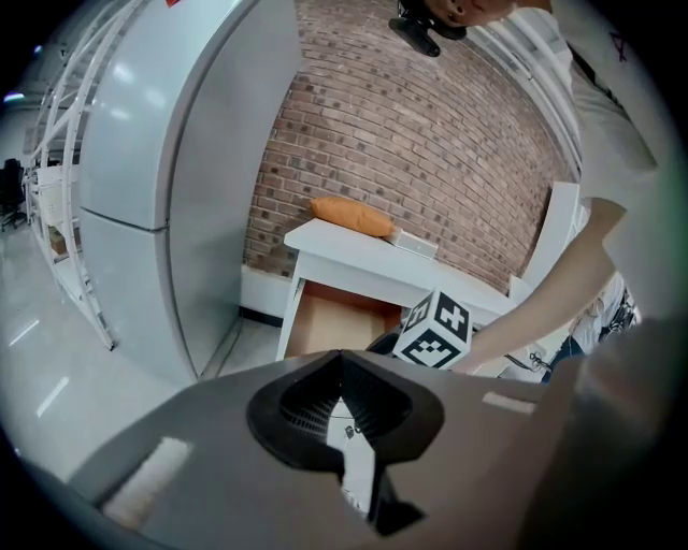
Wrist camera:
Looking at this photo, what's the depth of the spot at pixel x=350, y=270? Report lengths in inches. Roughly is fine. 14
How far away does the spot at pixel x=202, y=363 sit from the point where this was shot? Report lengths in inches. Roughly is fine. 21
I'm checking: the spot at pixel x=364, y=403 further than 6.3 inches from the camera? No
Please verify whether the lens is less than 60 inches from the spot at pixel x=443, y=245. Yes
